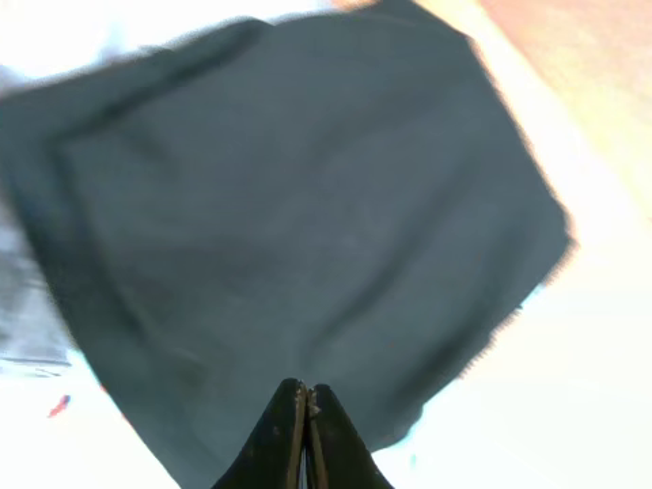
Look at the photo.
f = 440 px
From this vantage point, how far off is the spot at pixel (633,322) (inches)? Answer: 15.5 inches
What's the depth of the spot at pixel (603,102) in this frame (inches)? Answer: 13.5 inches
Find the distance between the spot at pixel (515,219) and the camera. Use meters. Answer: 0.208 meters
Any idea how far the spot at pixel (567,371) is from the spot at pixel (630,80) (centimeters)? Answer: 22.7 centimeters
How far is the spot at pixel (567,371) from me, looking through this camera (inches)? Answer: 14.5 inches
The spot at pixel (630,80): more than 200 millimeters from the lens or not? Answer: yes
